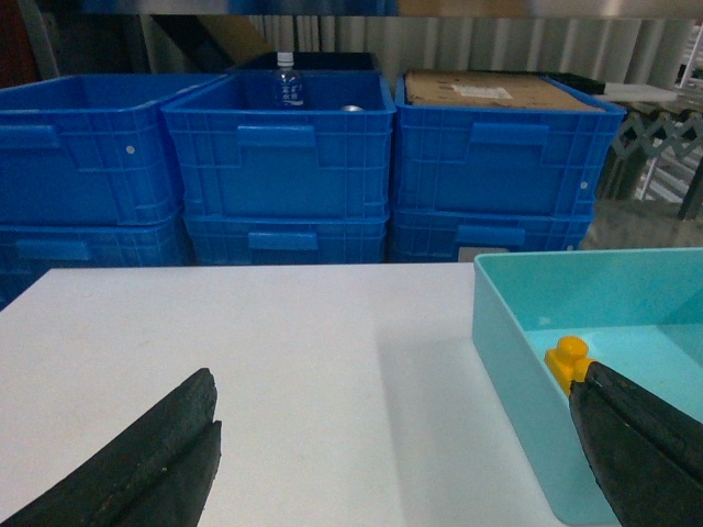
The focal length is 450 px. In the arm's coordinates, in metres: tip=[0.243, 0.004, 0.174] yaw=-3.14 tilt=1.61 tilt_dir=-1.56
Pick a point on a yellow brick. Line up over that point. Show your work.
Yellow brick: at (568, 360)
Going straight down, the gripper lands: below the image
Gap right in the image ≈ 0.173 m
Gap up in the image ≈ 0.240 m
Image right, in the arm's axes = (cos(yaw), sin(yaw)) = (cos(-3.14), sin(-3.14)) = (-1.000, -0.002)
Image up, in the arm's axes = (-sin(yaw), cos(yaw)) = (0.002, -1.000)
Move = gap right * image right + gap up * image up = 0.173 * (-1.000, -0.002) + 0.240 * (0.002, -1.000) = (-0.173, -0.240) m
New position = tip + move = (0.243, 0.004) + (-0.173, -0.240) = (0.070, -0.236) m
Length of the move = sqrt((-0.173)^2 + (-0.240)^2) = 0.296 m
Lined up to begin with (within 0.02 m)? 0.296 >= 0.02, so no
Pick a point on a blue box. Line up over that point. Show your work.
Blue box: at (517, 362)
Going straight down, the gripper lands: below the image
Gap right in the image ≈ 0.116 m
Gap up in the image ≈ 0.211 m
Image right, in the arm's axes = (cos(yaw), sin(yaw)) = (cos(-3.14), sin(-3.14)) = (-1.000, -0.002)
Image up, in the arm's axes = (-sin(yaw), cos(yaw)) = (0.002, -1.000)
Move = gap right * image right + gap up * image up = 0.116 * (-1.000, -0.002) + 0.211 * (0.002, -1.000) = (-0.116, -0.211) m
New position = tip + move = (0.243, 0.004) + (-0.116, -0.211) = (0.127, -0.207) m
Length of the move = sqrt((-0.116)^2 + (-0.211)^2) = 0.241 m
Lined up to begin with (within 0.02 m)? 0.241 >= 0.02, so no
